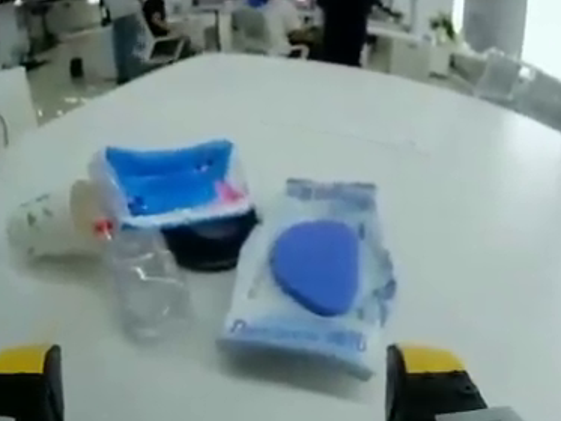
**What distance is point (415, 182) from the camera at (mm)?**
Its depth is about 405 millimetres.

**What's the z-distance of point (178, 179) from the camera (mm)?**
It's roughly 274 millimetres from the lens.

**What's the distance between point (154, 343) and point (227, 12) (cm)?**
Approximately 365.1 centimetres.

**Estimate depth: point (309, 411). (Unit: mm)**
It's roughly 174 millimetres from the lens.

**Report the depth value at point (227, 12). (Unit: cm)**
Looks like 301.7 centimetres.

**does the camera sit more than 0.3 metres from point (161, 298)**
No

